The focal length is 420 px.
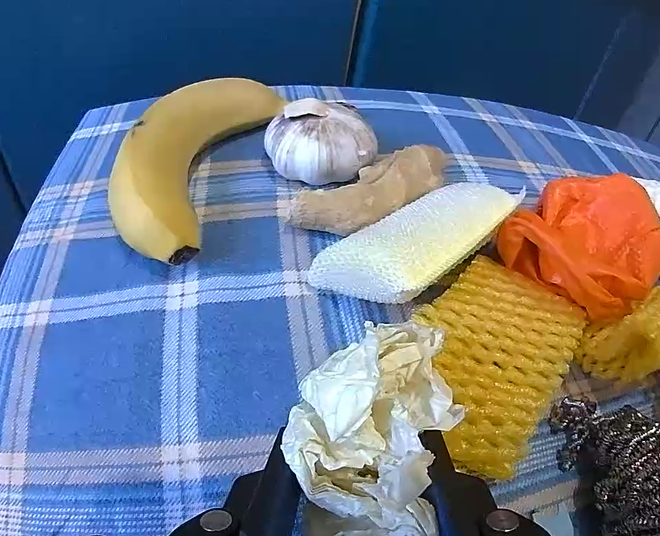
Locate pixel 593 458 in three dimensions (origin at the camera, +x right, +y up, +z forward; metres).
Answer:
(0.091, -0.063, 0.114)

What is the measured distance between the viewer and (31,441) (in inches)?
4.38

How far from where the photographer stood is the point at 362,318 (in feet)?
0.519

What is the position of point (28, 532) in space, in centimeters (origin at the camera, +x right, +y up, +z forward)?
(-10.1, -7.9, 9.0)

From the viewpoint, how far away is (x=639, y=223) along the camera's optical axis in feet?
0.500

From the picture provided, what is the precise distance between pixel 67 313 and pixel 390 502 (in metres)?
0.144

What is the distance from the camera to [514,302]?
0.483 ft

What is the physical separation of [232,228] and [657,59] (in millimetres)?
912

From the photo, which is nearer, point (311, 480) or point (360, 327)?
point (311, 480)

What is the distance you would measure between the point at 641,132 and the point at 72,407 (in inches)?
44.42

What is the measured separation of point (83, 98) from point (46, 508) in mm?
368

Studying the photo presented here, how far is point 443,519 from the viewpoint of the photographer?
0.229 feet

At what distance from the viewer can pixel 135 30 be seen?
0.314 m

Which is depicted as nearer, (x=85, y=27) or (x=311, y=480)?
(x=311, y=480)

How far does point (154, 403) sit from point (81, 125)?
0.226 m

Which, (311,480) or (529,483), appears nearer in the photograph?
(311,480)

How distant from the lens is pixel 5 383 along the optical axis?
124mm

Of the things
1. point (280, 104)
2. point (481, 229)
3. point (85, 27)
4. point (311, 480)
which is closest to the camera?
point (311, 480)

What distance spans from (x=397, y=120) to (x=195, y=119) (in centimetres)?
12.9

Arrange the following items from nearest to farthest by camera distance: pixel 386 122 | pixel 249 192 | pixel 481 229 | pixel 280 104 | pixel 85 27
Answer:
1. pixel 481 229
2. pixel 249 192
3. pixel 280 104
4. pixel 386 122
5. pixel 85 27

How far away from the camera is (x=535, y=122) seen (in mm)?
306

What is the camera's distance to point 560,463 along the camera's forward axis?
0.401ft

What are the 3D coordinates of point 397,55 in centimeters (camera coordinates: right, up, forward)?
(7.3, 25.4, 44.8)
